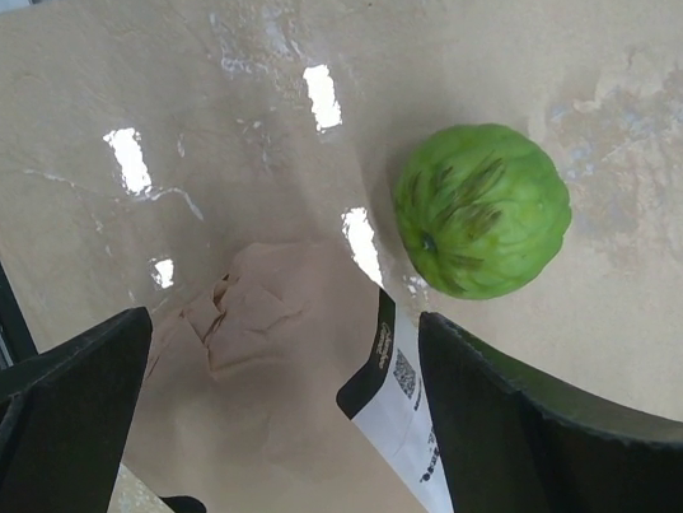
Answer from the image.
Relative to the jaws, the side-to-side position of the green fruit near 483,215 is 7.1 cm to the right.
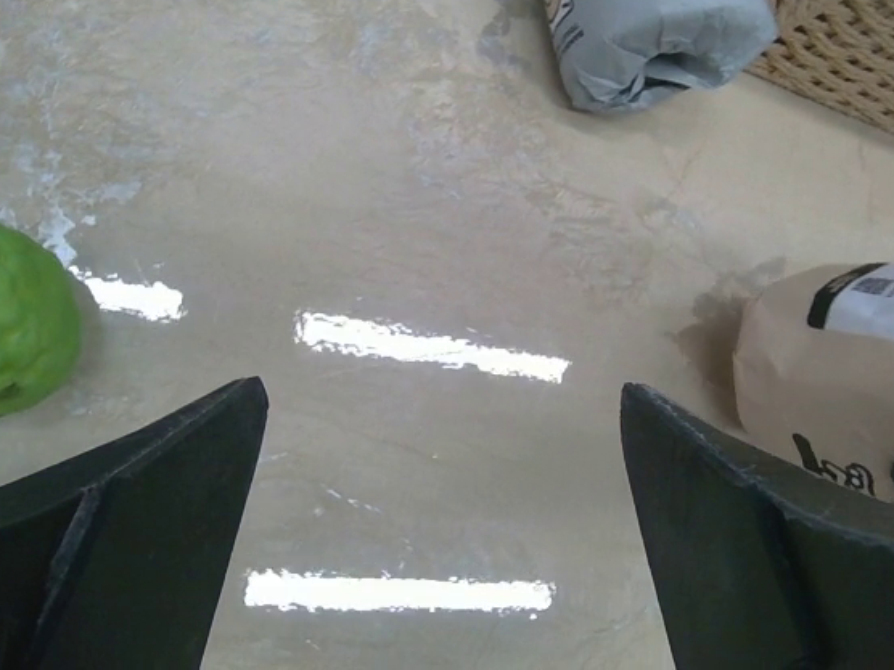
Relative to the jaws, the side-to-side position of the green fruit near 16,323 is 14.1 cm to the left.
